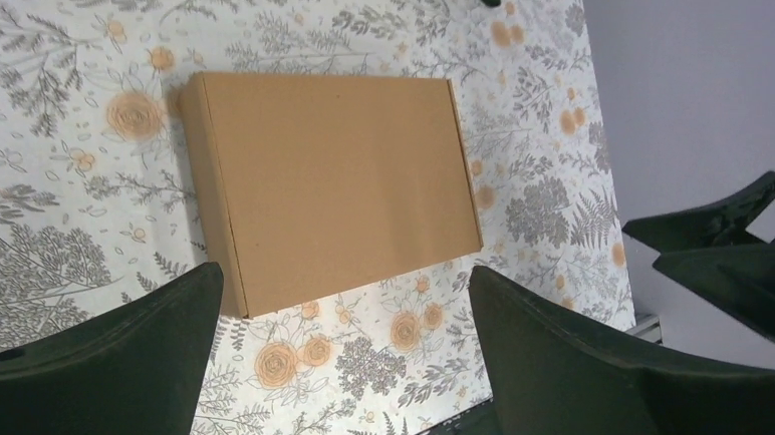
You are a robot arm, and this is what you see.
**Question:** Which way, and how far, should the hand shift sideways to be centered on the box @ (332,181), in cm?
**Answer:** left by 1.6 centimetres

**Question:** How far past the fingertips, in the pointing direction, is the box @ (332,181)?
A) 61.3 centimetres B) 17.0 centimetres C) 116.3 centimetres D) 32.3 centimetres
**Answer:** B

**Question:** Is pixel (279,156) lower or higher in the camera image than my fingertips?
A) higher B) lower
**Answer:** A

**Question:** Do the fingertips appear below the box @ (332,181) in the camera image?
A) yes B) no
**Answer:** A

